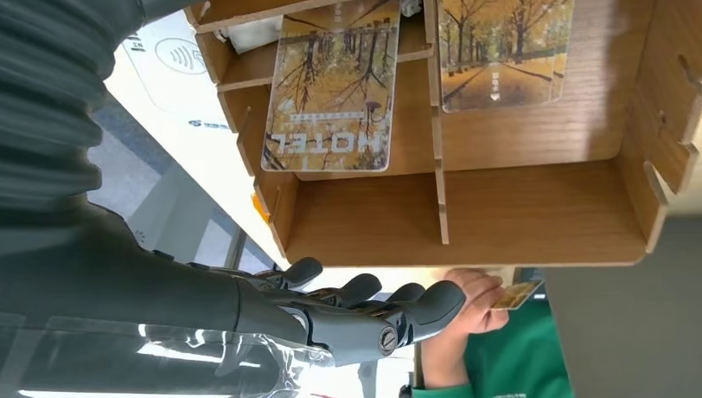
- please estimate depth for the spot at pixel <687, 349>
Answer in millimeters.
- 274mm from the camera.
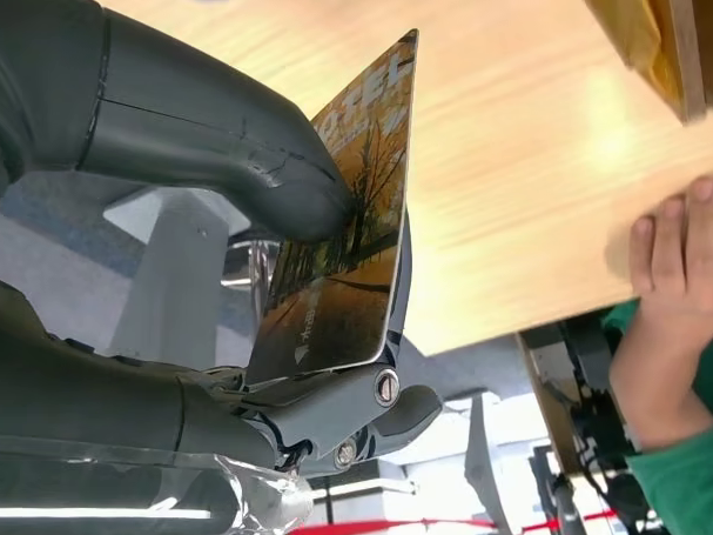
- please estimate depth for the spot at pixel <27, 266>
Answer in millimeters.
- 1631mm from the camera.
